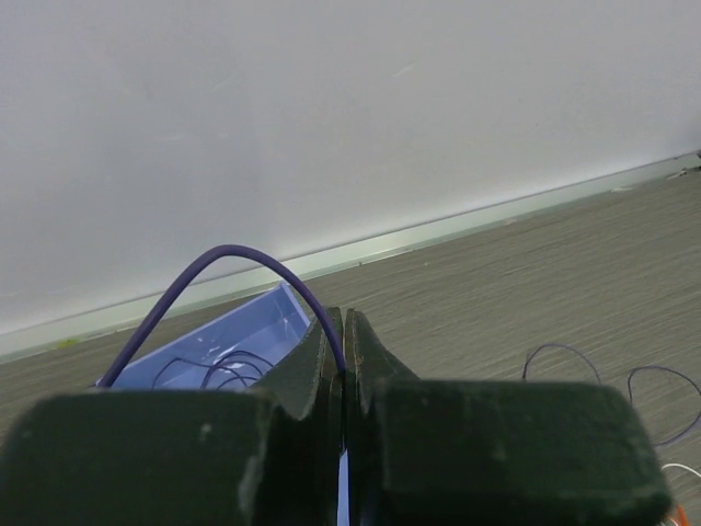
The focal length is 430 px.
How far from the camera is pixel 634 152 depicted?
54.9cm

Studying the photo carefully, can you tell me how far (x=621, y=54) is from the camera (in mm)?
372

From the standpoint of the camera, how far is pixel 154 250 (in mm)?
397

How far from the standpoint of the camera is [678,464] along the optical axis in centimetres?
39.6

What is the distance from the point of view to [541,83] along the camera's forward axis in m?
0.371

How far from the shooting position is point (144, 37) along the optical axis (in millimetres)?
231

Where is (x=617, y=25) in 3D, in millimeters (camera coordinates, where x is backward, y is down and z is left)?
(-340, -191, -212)

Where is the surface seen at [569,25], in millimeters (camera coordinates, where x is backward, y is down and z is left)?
(-323, -182, -165)

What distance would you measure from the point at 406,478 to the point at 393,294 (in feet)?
1.410

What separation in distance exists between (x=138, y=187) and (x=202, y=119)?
0.261ft

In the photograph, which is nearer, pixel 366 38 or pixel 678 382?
pixel 366 38

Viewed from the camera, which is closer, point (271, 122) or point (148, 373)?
point (271, 122)

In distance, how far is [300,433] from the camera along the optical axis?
0.044 meters

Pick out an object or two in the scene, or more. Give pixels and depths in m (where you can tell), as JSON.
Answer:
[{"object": "box", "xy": [252, 329], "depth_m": 0.412}, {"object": "dark purple cable", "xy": [219, 254]}]

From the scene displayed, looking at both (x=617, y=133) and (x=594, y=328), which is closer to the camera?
(x=594, y=328)

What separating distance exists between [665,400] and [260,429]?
51.8 centimetres

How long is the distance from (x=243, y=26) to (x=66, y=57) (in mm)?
96

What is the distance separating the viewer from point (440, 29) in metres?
0.289
